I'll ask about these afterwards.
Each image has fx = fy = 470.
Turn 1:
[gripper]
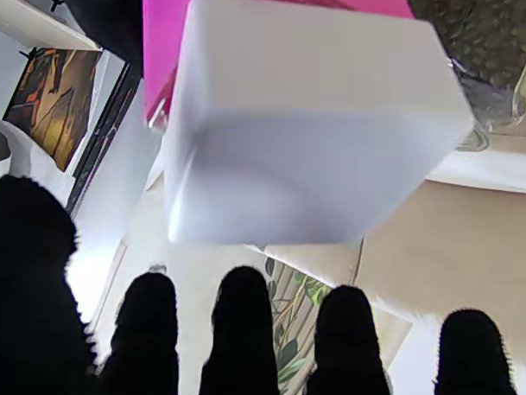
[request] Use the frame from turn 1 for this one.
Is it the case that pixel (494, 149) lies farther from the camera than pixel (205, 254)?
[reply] no
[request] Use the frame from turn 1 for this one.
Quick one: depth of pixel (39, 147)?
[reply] 222 centimeters
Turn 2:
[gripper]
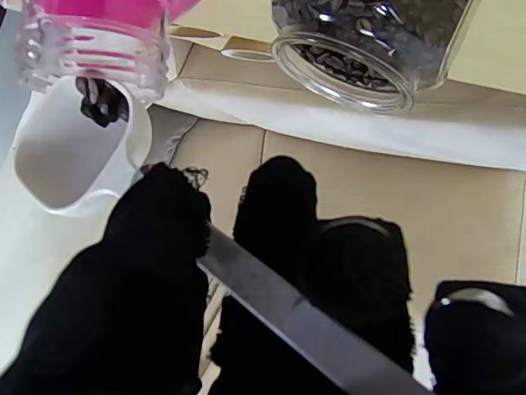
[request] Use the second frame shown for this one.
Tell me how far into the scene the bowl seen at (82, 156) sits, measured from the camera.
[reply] 13 centimeters
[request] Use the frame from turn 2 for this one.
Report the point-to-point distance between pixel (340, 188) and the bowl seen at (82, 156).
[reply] 57 centimeters
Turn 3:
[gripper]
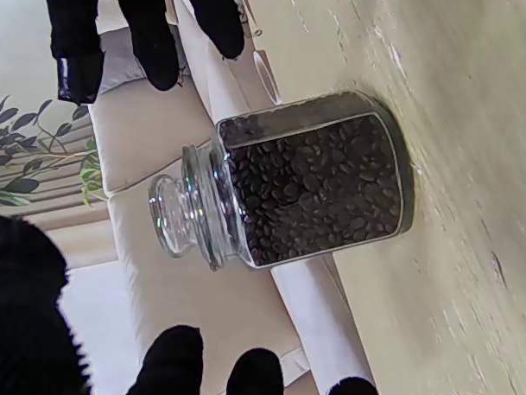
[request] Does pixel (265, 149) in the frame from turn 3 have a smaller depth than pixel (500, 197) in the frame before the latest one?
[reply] yes
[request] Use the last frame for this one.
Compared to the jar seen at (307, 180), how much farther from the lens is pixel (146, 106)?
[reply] 54 centimeters
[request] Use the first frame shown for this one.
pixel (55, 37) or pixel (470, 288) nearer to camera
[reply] pixel (470, 288)
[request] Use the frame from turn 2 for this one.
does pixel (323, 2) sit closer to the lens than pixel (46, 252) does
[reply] yes
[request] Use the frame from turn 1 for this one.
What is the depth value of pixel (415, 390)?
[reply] 60 centimeters
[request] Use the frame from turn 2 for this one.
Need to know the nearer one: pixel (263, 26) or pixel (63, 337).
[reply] pixel (63, 337)
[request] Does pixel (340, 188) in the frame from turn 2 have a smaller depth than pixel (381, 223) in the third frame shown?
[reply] no
